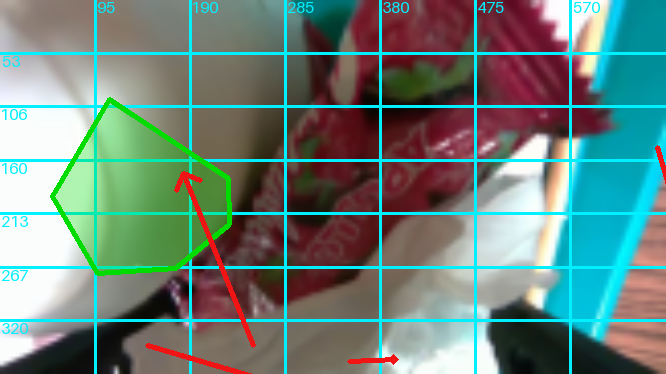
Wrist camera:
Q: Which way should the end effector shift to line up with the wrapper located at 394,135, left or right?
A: right
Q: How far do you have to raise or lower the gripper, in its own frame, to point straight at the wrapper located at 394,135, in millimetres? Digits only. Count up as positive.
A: 50
